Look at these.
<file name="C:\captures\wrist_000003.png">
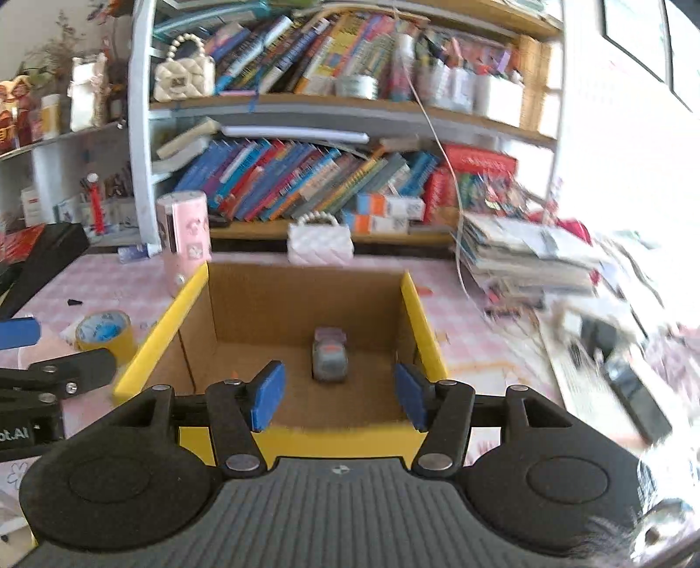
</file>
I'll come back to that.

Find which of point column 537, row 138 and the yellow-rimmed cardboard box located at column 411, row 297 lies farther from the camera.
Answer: point column 537, row 138
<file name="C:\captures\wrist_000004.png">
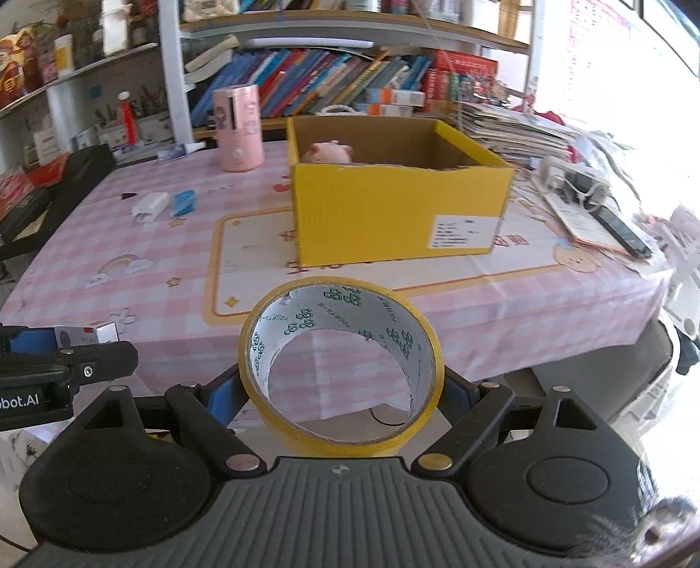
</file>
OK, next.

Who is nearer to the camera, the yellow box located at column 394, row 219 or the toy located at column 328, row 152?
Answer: yellow box
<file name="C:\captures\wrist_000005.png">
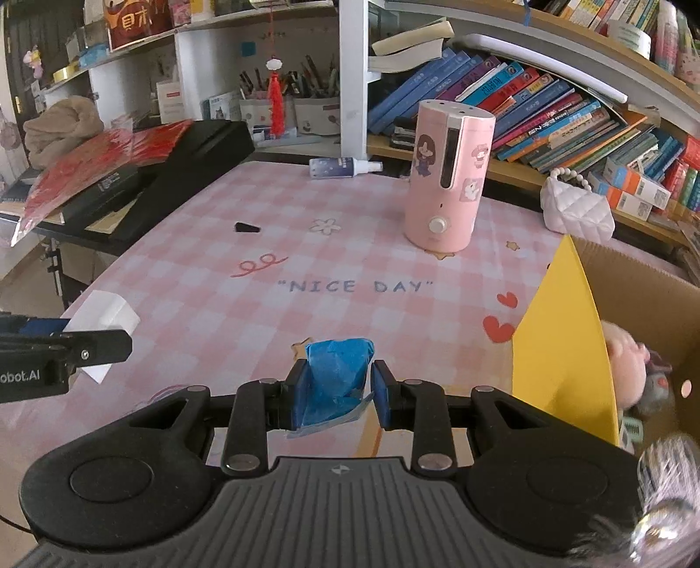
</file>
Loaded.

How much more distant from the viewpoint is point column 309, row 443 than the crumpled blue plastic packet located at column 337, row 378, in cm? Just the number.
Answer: 7.7
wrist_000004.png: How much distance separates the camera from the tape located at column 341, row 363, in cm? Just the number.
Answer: 32.4
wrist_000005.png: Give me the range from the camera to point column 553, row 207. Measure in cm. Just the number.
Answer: 39.1
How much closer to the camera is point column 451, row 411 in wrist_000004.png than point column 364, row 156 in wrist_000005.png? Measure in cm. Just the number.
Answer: 41.9
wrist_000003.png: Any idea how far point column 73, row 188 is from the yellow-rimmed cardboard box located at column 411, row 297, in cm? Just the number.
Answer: 106.0
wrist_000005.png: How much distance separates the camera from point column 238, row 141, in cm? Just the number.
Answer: 57.1
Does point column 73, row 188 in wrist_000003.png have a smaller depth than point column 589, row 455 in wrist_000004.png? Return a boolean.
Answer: False
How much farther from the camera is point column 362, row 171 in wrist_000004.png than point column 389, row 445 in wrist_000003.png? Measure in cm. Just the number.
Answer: 8.9
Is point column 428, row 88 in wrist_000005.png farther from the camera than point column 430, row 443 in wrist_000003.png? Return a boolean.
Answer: True
